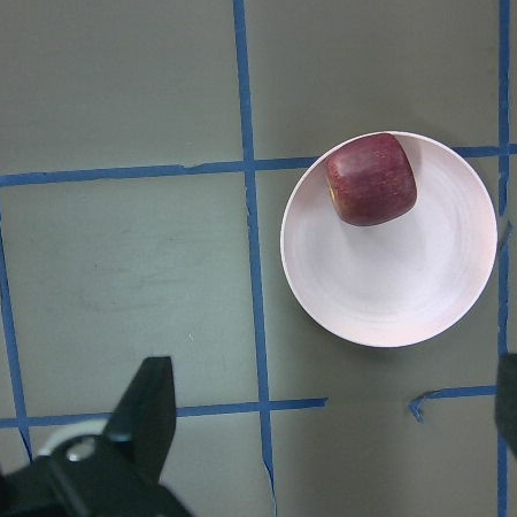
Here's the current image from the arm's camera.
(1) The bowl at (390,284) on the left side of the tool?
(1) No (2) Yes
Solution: 1
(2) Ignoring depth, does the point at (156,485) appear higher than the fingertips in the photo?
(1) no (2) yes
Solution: 1
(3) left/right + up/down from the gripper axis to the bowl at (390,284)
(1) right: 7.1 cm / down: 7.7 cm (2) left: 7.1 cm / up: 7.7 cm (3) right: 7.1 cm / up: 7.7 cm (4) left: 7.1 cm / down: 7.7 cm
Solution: 1
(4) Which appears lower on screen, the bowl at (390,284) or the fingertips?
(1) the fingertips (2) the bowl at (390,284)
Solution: 1
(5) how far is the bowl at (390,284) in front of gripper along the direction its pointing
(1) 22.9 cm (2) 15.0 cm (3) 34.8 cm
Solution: 3
